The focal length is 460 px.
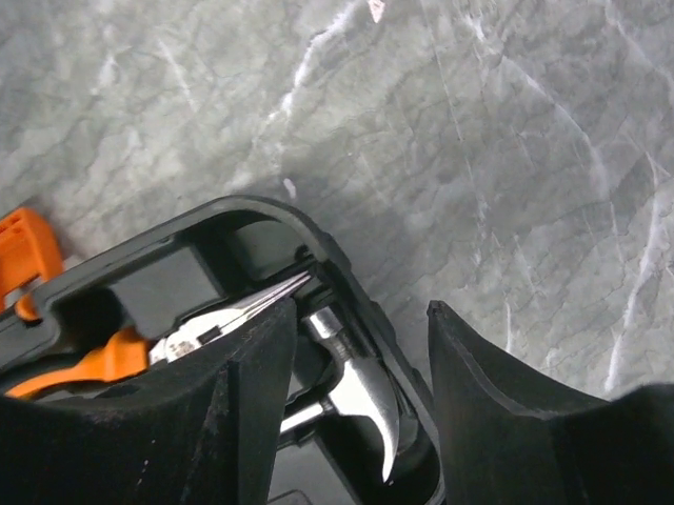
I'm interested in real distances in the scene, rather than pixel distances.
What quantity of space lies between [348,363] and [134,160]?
11.9 cm

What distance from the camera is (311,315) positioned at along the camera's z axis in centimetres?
17.1

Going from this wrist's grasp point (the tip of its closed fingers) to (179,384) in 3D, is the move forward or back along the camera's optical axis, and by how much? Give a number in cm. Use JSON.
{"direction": "back", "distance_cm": 7.0}

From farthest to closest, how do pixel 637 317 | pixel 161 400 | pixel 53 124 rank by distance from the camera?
pixel 53 124
pixel 637 317
pixel 161 400

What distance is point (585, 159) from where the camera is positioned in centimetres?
16.3

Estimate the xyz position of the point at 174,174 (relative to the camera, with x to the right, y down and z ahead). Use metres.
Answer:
(-0.066, -0.032, 0.192)

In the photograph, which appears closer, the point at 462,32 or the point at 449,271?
the point at 462,32

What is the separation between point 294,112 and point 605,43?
0.12 meters

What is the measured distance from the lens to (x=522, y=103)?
6.41 inches

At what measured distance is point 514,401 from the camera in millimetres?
66

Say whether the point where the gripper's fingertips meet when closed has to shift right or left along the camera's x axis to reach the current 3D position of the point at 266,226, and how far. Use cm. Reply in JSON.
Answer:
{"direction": "left", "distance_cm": 3.5}

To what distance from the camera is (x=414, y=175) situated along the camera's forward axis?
17.6 cm

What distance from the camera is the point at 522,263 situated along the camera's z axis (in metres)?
0.18

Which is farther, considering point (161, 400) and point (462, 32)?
point (462, 32)

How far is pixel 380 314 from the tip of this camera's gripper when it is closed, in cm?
3.5

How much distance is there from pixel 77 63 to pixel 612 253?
22.3 cm

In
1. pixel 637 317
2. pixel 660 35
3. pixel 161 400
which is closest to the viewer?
pixel 161 400

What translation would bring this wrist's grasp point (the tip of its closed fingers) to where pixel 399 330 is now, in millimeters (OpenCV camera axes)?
(19, 15, 42)

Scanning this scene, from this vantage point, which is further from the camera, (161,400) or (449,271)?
(449,271)

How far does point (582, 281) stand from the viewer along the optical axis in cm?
17.4

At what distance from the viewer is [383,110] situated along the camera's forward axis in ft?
0.56

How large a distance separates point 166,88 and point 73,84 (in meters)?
0.04

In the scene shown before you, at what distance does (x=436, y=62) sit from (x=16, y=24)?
0.538 feet

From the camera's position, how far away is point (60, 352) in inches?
7.39

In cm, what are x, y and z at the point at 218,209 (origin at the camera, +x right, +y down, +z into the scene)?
(-3.9, -1.4, 15.7)

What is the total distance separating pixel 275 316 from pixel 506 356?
2.38 inches

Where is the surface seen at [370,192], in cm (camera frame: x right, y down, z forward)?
(1.3, -2.4, 18.0)
